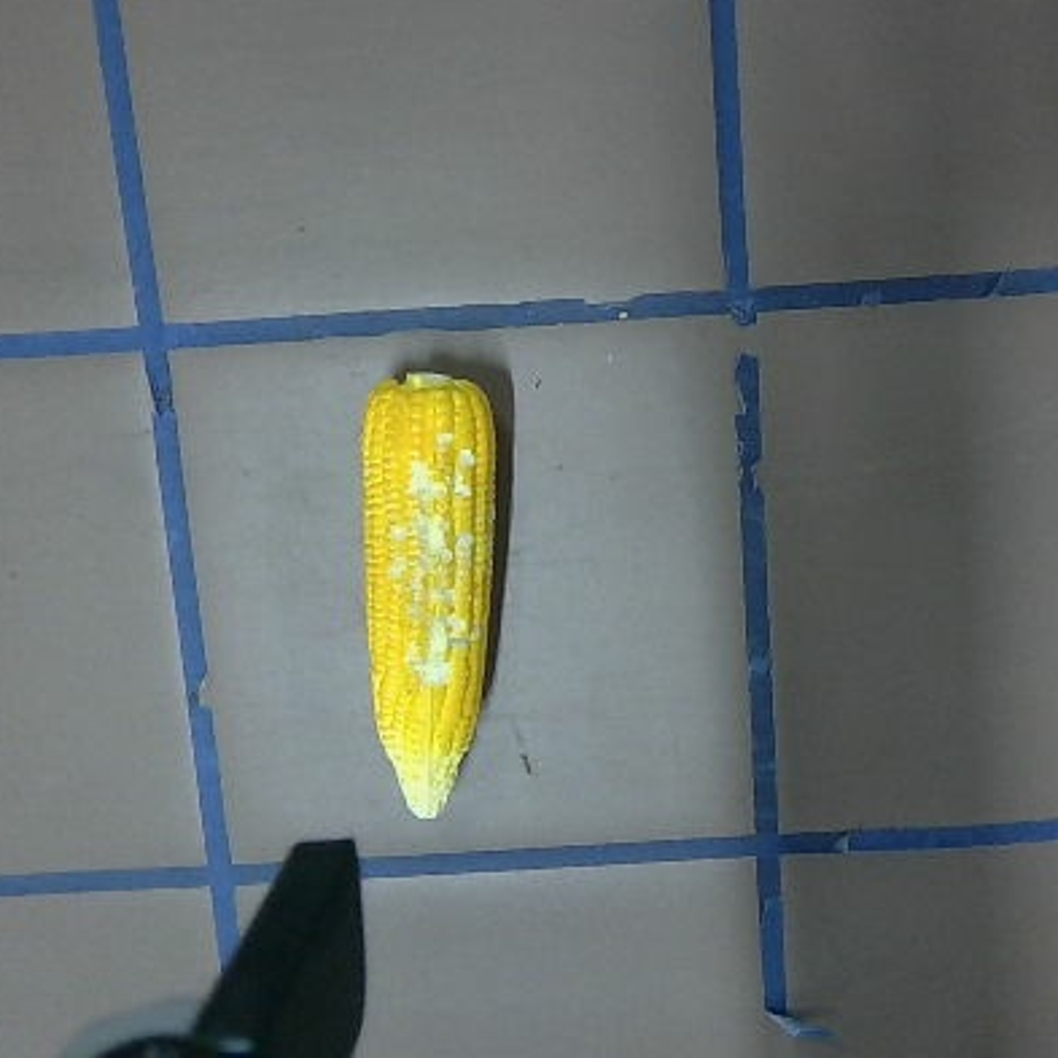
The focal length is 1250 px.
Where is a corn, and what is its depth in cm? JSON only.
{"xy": [426, 424], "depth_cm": 46.7}
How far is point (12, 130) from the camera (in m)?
0.49
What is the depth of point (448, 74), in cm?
48.8
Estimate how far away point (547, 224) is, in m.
0.50
